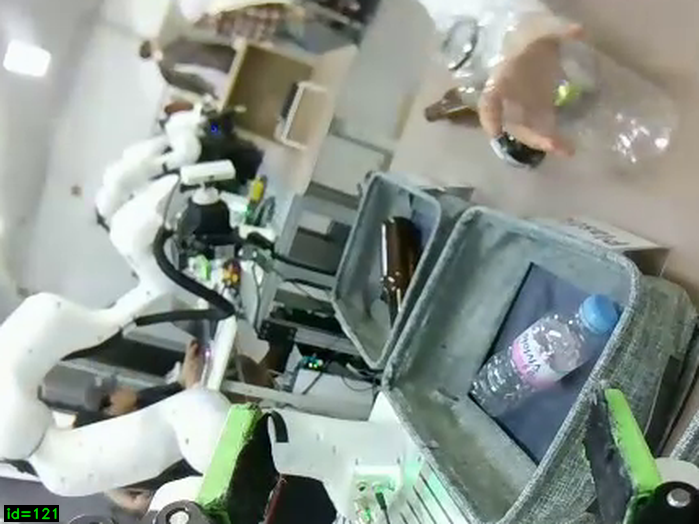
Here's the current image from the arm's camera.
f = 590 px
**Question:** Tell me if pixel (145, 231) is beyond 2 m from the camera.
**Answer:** no

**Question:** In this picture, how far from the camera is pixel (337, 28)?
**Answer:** 4.30 m

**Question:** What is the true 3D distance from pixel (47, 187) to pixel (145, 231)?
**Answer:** 3.94 m

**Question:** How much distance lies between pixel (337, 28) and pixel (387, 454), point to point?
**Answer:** 3.94 m

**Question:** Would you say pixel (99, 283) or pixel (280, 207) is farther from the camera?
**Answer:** pixel (99, 283)

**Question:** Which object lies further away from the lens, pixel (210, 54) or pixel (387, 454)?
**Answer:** pixel (210, 54)

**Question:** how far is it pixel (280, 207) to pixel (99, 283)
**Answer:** 2.80 m

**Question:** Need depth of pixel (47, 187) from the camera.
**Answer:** 4.26 m

